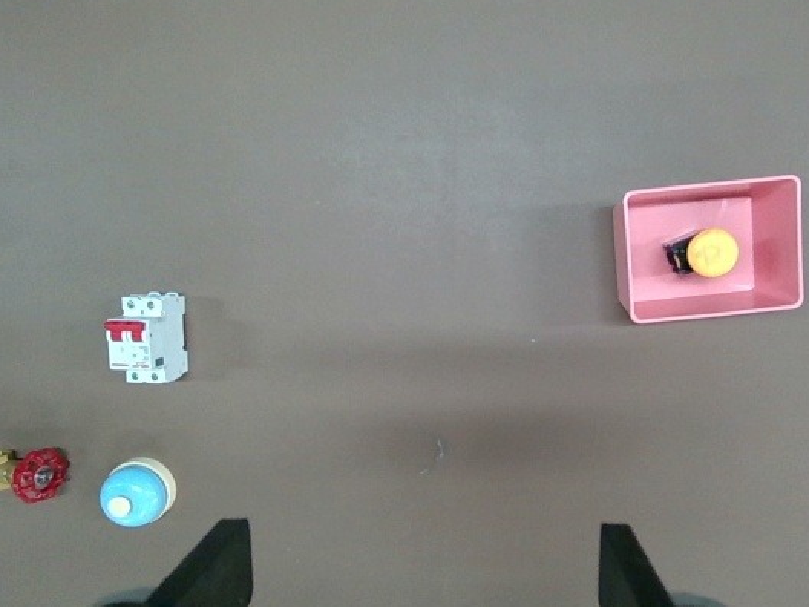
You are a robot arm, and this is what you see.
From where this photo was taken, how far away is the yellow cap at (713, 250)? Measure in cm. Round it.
47 centimetres
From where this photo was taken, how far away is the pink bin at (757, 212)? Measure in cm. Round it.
54 centimetres
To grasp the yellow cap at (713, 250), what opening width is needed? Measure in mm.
41 millimetres
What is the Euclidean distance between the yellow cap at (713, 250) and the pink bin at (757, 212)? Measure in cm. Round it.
10 centimetres
